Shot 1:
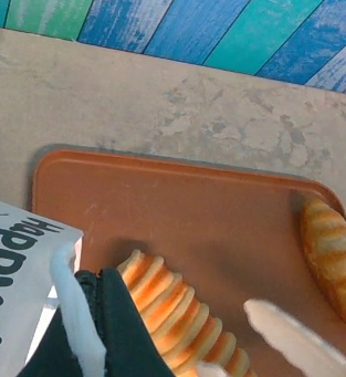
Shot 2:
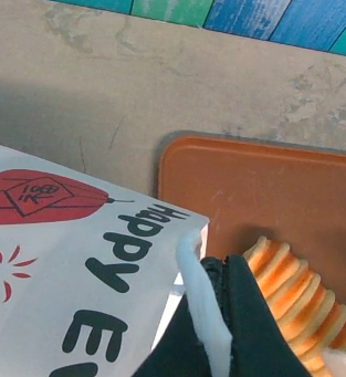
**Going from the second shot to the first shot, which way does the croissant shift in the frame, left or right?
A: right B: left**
B

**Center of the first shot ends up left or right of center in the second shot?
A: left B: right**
B

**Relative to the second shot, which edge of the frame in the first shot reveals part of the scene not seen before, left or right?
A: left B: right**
B

